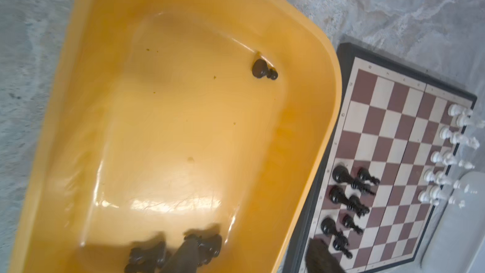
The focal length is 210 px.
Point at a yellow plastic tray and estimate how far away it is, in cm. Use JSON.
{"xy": [178, 145], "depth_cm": 17.9}
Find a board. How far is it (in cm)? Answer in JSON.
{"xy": [392, 118], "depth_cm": 26.1}
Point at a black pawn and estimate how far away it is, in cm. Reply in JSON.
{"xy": [349, 224], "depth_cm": 26.7}
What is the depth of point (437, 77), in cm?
30.6
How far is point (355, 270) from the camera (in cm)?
31.2
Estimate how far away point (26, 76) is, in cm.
13.4
